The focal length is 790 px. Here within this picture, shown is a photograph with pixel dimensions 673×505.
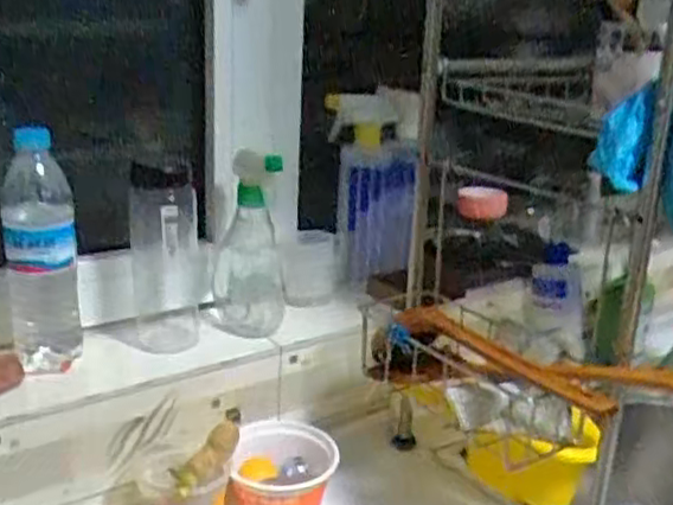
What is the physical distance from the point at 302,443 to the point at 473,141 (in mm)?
388

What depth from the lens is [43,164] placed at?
0.743m

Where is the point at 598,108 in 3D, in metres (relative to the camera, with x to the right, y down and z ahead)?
(0.231, -0.126, 0.689)

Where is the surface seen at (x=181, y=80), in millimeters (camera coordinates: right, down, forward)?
(-122, -136, 622)

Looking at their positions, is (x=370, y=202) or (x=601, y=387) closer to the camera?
(x=601, y=387)

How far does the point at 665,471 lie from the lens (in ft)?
3.707

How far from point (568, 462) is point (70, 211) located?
54.5 cm

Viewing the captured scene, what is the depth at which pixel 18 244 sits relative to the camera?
734mm

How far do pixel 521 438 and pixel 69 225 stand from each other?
46.6 centimetres

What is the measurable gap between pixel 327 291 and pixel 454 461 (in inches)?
10.01

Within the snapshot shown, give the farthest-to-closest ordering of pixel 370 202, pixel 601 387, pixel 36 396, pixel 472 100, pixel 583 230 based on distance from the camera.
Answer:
1. pixel 583 230
2. pixel 370 202
3. pixel 472 100
4. pixel 36 396
5. pixel 601 387

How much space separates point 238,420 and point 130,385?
0.129 meters

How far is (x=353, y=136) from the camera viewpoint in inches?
37.38

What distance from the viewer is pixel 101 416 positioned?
0.732m

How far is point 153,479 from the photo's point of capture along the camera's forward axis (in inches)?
30.72

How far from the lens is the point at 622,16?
0.657 meters

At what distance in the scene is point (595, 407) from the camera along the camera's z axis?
1.929 feet

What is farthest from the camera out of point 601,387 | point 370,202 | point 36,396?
point 370,202

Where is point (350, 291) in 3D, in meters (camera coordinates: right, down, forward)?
(0.017, 0.047, 0.953)

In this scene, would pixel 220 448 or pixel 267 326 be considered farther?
pixel 267 326

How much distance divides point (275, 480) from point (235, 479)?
43mm

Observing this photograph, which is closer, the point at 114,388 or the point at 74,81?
the point at 74,81

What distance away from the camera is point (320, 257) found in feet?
3.036
